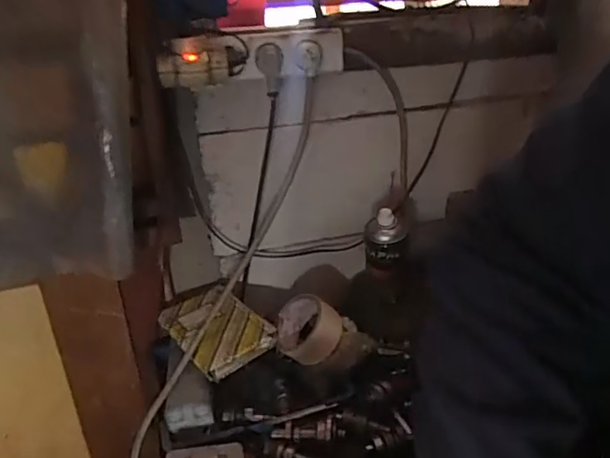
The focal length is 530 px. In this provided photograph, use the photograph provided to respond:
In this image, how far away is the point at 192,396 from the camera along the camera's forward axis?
0.68 m

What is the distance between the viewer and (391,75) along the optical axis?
2.666 feet

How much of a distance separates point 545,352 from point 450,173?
0.66 metres

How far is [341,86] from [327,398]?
443mm

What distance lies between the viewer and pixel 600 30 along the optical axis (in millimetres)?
819

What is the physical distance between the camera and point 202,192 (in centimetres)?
81.0

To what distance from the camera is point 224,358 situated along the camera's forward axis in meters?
0.70

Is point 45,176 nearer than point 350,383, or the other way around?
point 45,176

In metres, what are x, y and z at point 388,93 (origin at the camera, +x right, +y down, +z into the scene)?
(0.129, -0.210, 0.829)

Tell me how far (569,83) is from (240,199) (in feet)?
1.82

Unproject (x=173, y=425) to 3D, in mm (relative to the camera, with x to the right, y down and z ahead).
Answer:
(-165, 246, 669)

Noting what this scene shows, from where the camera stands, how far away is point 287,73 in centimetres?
72.6

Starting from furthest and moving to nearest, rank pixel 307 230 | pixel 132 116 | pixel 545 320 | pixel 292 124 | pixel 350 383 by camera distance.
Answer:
pixel 307 230, pixel 292 124, pixel 350 383, pixel 132 116, pixel 545 320

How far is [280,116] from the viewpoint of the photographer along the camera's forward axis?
31.06 inches

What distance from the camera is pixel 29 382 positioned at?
0.84 m

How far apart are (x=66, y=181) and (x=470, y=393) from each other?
51.9cm

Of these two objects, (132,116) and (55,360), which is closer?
(132,116)

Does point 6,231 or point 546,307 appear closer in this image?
point 546,307

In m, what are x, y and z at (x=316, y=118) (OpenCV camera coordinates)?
(0.017, -0.168, 0.814)

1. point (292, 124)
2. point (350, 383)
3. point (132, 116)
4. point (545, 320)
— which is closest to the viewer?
point (545, 320)

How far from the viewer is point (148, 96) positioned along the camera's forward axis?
65.1 centimetres

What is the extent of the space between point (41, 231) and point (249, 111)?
1.043 feet

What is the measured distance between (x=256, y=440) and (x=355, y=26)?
570 mm
